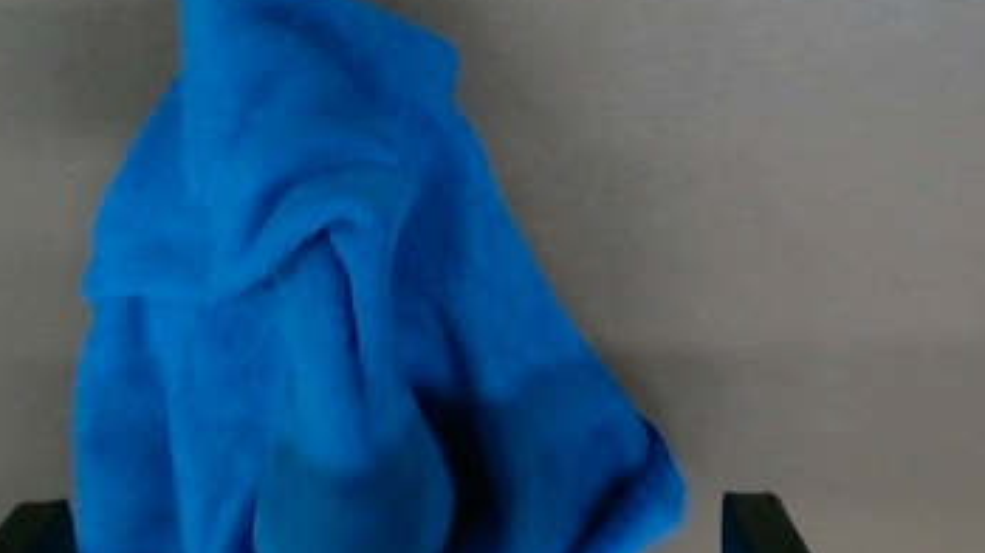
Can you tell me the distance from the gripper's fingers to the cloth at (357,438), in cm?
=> 1.8 cm.
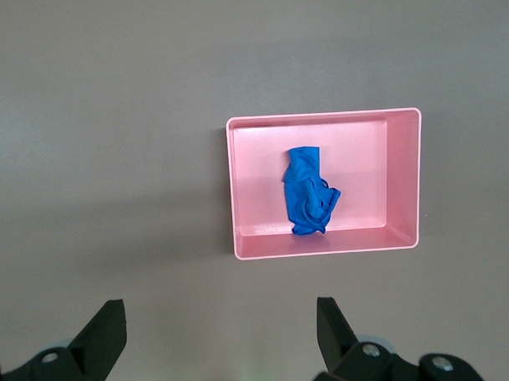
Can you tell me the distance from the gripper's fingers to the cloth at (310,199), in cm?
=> 42.9 cm.
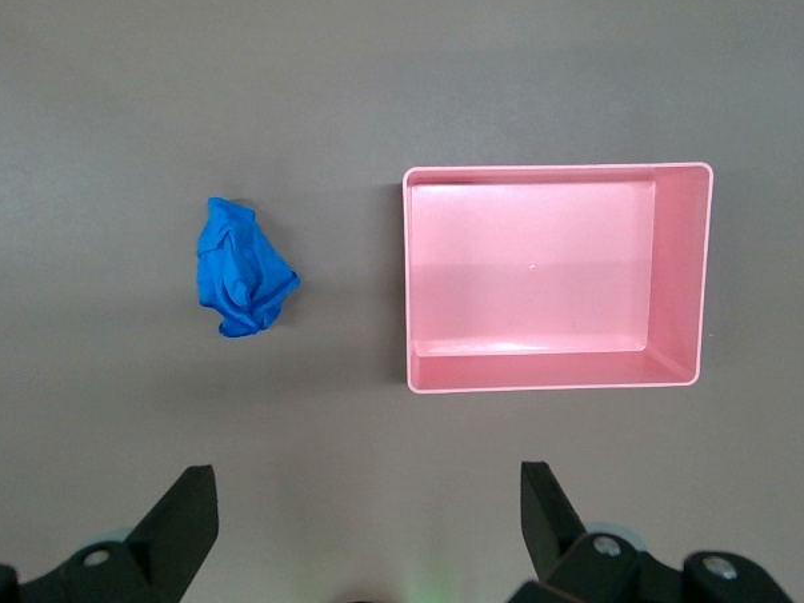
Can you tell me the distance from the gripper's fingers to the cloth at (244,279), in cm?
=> 44.8 cm.
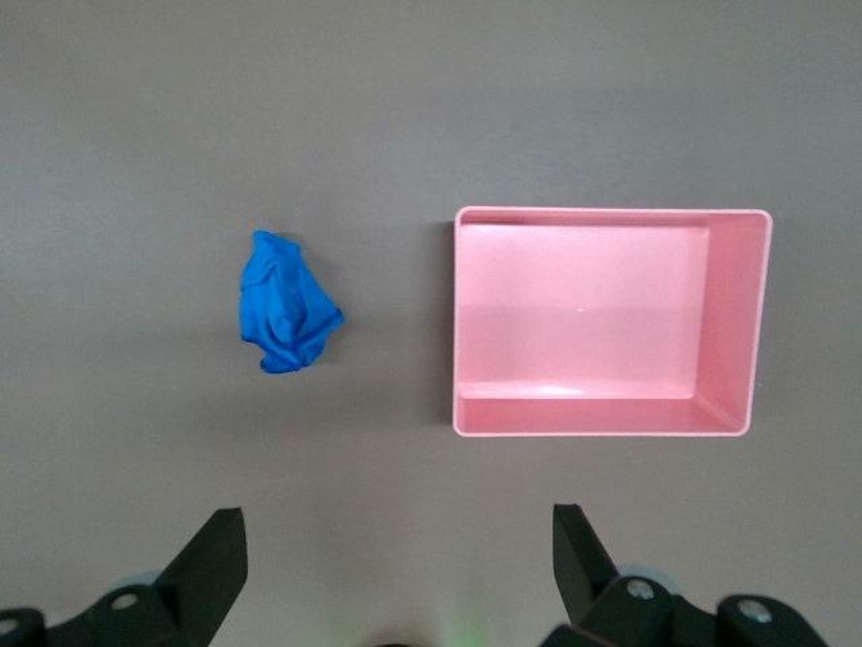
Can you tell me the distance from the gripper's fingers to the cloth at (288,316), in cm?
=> 43.3 cm.
